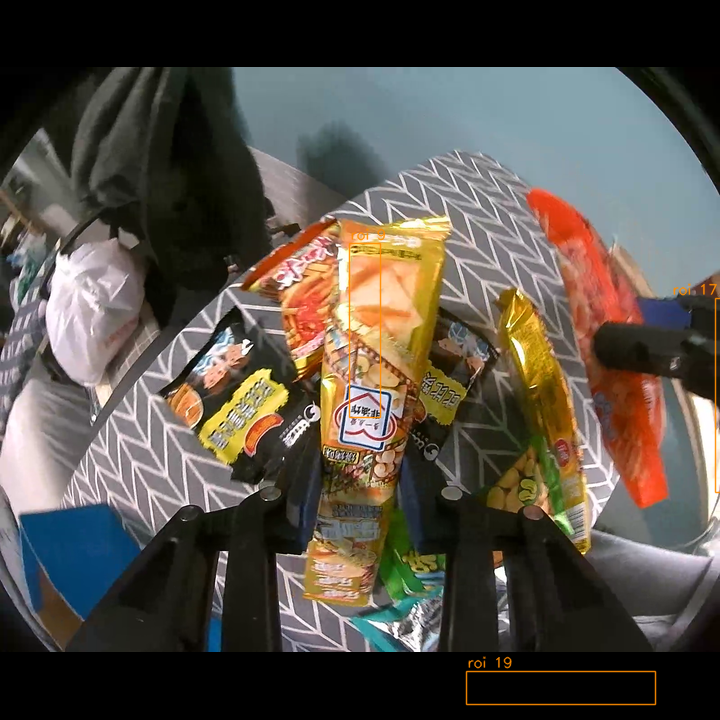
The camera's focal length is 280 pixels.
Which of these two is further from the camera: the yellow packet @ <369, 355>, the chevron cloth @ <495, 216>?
chevron cloth
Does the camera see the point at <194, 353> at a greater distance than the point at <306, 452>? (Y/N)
Y
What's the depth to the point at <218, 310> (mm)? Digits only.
197
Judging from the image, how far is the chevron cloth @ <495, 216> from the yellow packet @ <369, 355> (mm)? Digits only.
243
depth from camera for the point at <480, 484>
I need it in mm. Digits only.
172
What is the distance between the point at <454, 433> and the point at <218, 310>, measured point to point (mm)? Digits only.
201
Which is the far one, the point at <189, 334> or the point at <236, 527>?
point at <189, 334>
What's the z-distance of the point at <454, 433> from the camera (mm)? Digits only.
181
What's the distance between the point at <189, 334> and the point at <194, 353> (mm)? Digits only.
18
